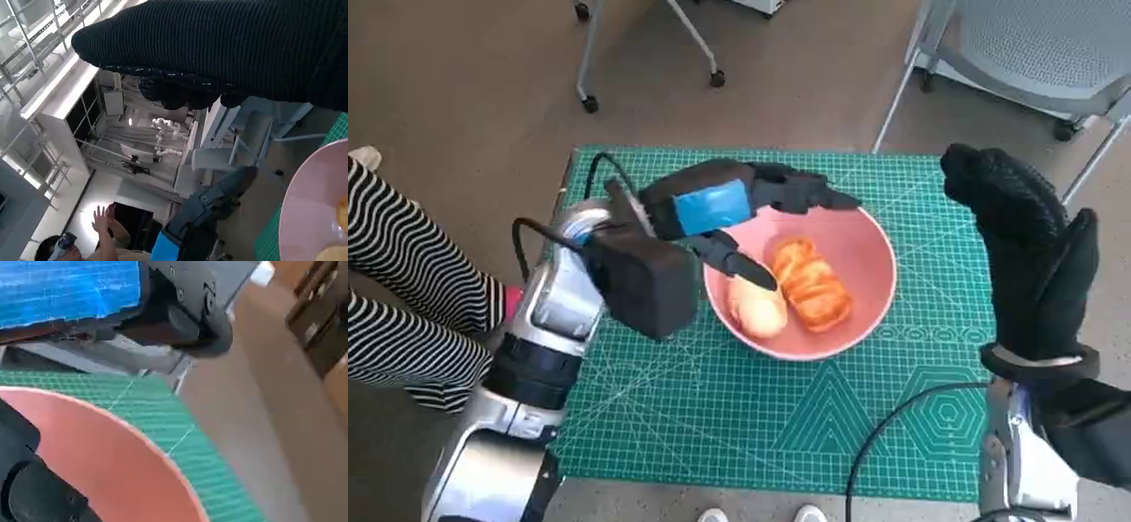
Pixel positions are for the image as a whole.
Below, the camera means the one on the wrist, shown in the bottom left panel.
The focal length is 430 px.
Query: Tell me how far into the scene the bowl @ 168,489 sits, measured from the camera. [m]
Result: ~0.295 m.
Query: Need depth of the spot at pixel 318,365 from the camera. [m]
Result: ~3.196 m.
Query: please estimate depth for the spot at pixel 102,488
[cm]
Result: ~31.3 cm.
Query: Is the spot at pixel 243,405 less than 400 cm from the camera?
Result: Yes.
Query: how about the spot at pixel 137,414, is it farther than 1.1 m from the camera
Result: No.
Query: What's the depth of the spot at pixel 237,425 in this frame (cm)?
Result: ~212.8 cm.
